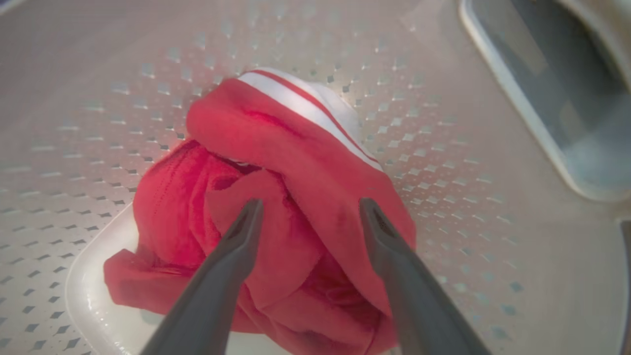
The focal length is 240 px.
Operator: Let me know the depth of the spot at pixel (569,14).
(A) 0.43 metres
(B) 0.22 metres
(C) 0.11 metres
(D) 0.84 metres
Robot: B
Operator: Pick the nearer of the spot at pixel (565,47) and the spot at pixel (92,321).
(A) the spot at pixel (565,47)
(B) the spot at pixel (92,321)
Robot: B
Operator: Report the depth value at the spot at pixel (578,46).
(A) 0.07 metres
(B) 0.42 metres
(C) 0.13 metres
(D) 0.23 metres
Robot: D
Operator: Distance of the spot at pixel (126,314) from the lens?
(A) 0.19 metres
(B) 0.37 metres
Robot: A
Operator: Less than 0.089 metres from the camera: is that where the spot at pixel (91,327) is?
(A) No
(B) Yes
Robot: A
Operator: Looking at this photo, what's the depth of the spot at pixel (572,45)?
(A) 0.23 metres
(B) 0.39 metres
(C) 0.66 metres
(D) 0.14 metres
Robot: A
